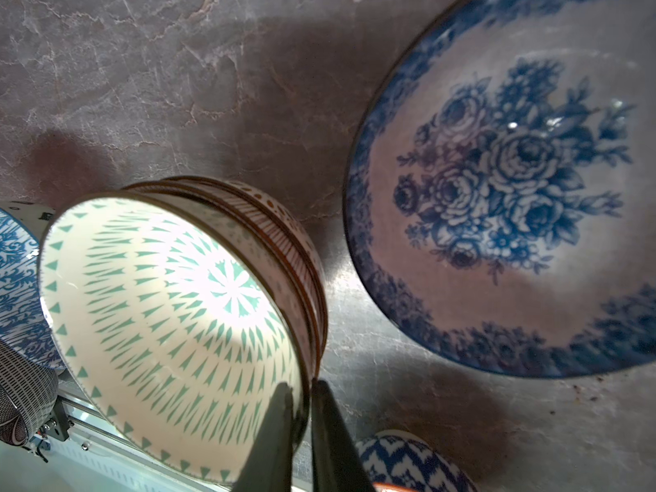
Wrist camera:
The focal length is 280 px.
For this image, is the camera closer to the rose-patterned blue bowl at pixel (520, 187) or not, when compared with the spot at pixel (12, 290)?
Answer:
yes
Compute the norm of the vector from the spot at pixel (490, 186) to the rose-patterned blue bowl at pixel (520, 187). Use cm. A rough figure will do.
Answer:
1 centimetre
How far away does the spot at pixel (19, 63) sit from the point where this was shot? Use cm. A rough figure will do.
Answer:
17 centimetres
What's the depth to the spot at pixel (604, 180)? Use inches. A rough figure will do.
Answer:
5 inches
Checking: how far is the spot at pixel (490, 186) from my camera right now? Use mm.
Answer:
134 millimetres
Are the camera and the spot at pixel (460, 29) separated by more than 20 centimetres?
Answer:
no
